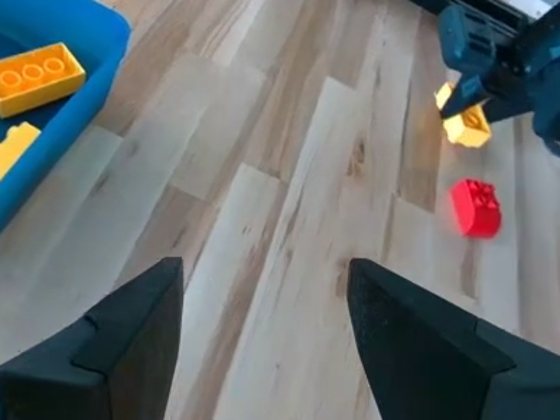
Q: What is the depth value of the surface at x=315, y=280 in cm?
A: Around 34.7 cm.
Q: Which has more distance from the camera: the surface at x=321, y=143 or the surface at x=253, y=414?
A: The surface at x=321, y=143.
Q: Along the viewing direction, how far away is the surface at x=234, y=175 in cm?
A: Around 36.1 cm.
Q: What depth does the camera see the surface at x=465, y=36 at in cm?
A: Around 41.3 cm.
